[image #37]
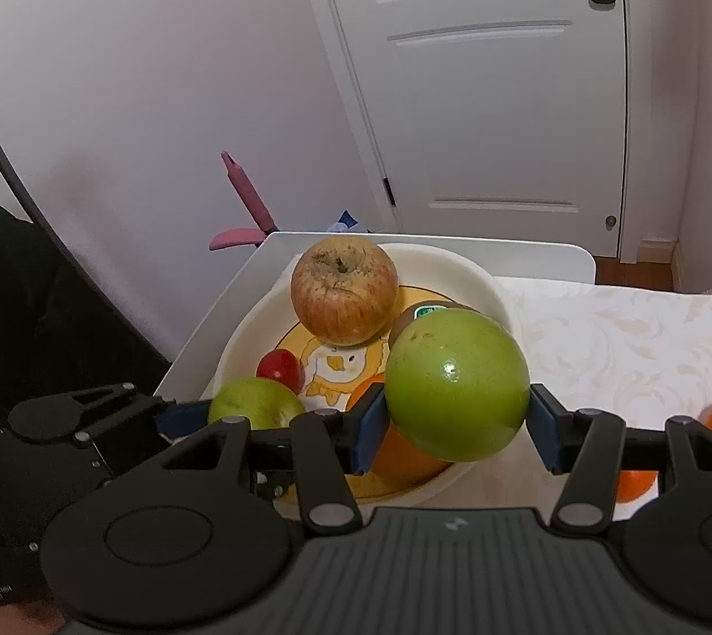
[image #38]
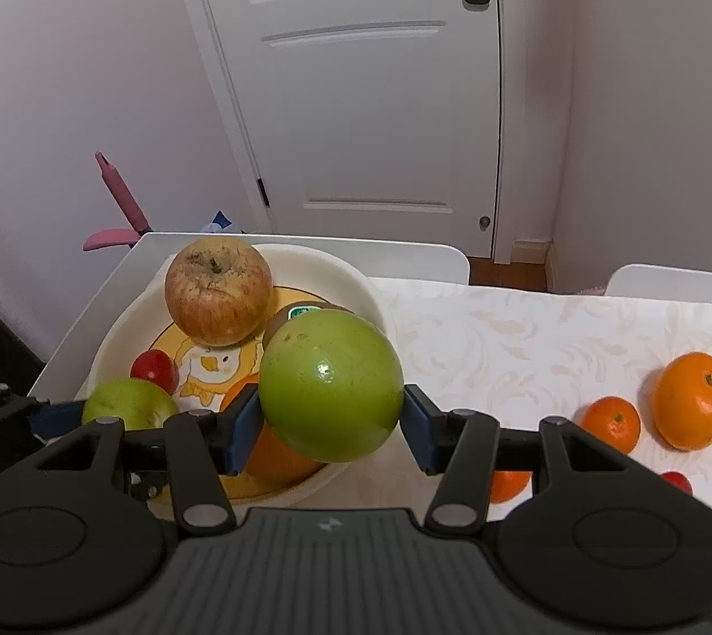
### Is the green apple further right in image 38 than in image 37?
no

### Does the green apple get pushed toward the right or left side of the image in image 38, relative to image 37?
left

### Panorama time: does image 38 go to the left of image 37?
no

